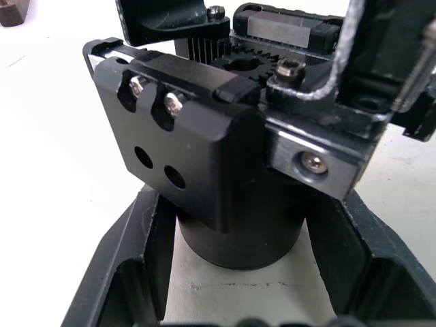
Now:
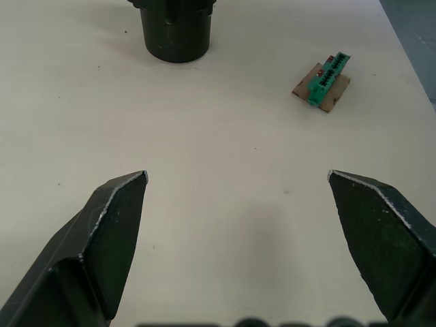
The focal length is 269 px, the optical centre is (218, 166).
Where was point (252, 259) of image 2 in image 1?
out of view
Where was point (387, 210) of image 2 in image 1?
on the gripper
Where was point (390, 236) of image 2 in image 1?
on the gripper
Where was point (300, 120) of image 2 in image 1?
out of view
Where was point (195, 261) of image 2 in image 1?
out of view
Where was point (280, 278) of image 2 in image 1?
out of view
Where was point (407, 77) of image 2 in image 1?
out of view
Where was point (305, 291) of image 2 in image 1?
out of view
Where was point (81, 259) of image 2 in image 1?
on the gripper
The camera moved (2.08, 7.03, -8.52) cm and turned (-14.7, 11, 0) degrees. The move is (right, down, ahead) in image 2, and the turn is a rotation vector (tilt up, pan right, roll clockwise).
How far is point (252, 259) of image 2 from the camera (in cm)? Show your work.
In image 1: out of view, so can't triangulate
Depth by eye ≈ 11.9 cm
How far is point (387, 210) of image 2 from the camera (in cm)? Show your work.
In image 1: it moves with the camera, so can't triangulate
Depth by eye ≈ 6.9 cm
